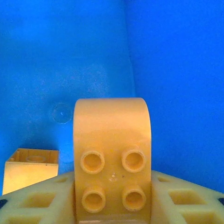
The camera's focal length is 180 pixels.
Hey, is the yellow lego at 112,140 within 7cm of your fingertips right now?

yep

